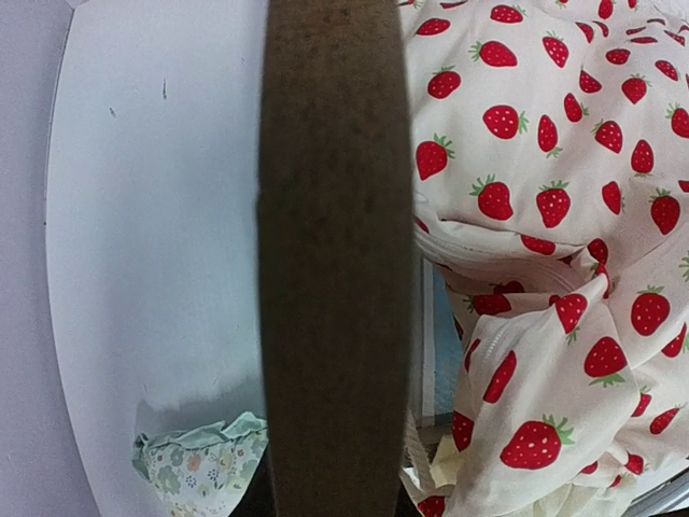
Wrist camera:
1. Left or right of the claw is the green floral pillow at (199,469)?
left
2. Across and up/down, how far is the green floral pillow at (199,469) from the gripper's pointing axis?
10.4 centimetres left and 16.4 centimetres down
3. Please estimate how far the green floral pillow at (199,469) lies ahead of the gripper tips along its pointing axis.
8.0 centimetres
